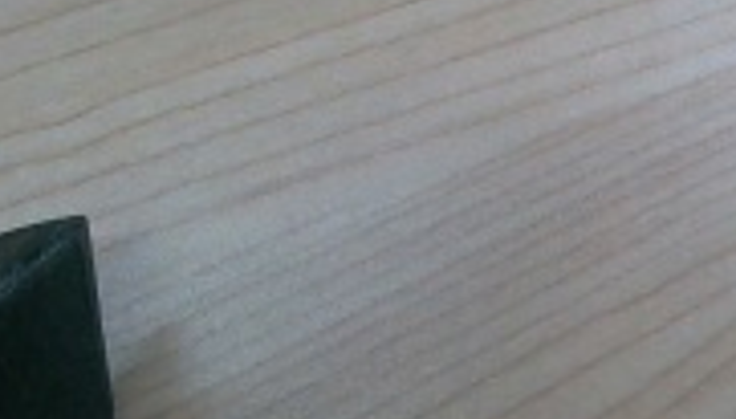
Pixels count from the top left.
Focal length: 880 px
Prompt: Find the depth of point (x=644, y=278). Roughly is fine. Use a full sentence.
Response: The range from the camera to point (x=644, y=278) is 4 in.

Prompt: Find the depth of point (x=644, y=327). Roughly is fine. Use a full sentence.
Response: The range from the camera to point (x=644, y=327) is 4 in.

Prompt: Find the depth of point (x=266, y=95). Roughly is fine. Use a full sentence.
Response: The range from the camera to point (x=266, y=95) is 4 in.

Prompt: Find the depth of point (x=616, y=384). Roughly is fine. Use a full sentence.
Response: The range from the camera to point (x=616, y=384) is 4 in.

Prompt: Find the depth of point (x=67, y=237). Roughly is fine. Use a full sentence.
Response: The range from the camera to point (x=67, y=237) is 3 in.

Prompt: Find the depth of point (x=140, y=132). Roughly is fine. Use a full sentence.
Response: The range from the camera to point (x=140, y=132) is 4 in.

